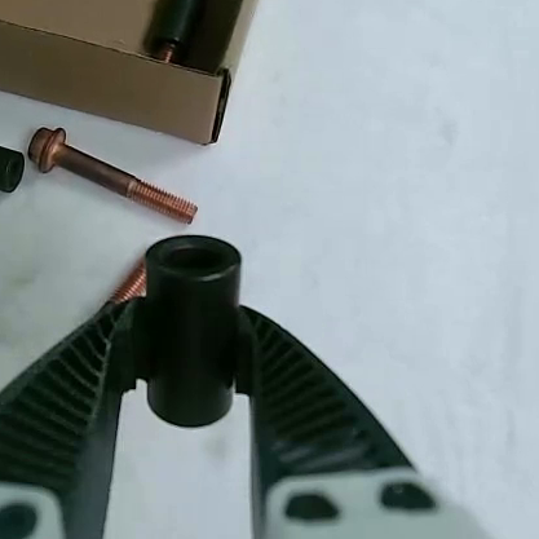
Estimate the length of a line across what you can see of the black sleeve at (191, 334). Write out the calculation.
Real size ≈ 4.4 cm
Endpoints: (189, 427), (195, 236)
Size in the image = √((195 - 189)² + (427 - 236)²) = 191 px
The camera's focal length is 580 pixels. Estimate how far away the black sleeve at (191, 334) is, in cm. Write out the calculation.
Depth = focal length · real size / size in the image = 580 · 4.4 / 191 = 13.4 cm
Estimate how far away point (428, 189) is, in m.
0.27
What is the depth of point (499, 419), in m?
0.23
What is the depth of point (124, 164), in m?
0.26
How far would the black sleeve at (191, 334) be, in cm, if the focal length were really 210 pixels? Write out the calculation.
Depth = focal length · real size / size in the image = 210 · 4.4 / 191 = 4.8 cm
